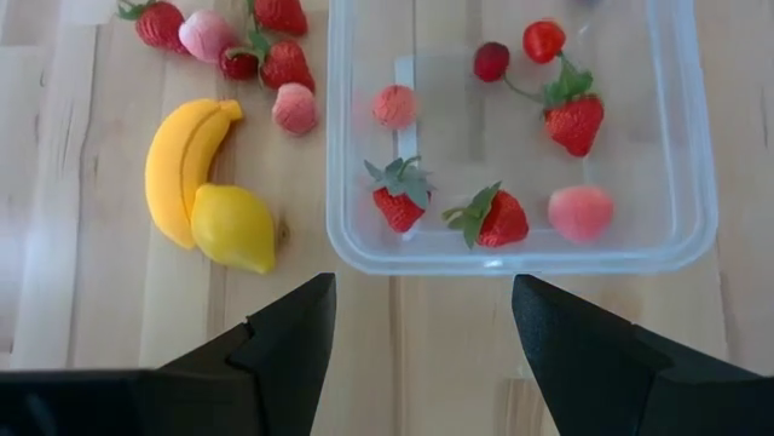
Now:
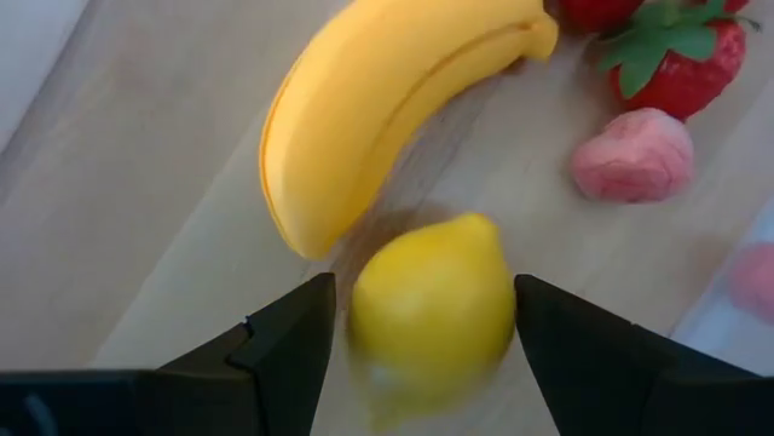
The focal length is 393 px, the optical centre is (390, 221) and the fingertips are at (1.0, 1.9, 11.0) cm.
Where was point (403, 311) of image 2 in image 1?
[208, 236]
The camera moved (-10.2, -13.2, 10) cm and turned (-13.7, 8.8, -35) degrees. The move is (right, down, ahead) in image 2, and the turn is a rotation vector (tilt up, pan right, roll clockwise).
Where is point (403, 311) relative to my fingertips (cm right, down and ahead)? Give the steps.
Match in image 1: (208, 236)
Lens distortion: small
With the camera's turn undone = (208, 236) rotated by (13.7, -8.8, 35) degrees = (178, -1)
Parallax in y = -1 - 311 = -312 px
Pixels from centre = -1 - 221 = -222 px
Depth = (focal length · move down - pixels from centre · move ahead) / parallax = (393 · (-13.2) - (-222) · 10) / (-312) = (-5187.6 - (-2220)) / (-312) = -2967.6 / (-312) = 9.5 cm
Right of the camera = (x - centre x) · depth / focal length = (403 - 390) · 9.5 / 393 = 0.3 cm
Down from the camera = (y - centre y) · depth / focal length = (311 - 221) · 9.5 / 393 = 2.2 cm
Offset = (right, down, depth) - fingertips = (0.3, 2.2, 9.5) - (1.0, 1.9, 11.0) = (-0.7, 0.3, -1.5) cm
Between the fingers? yes
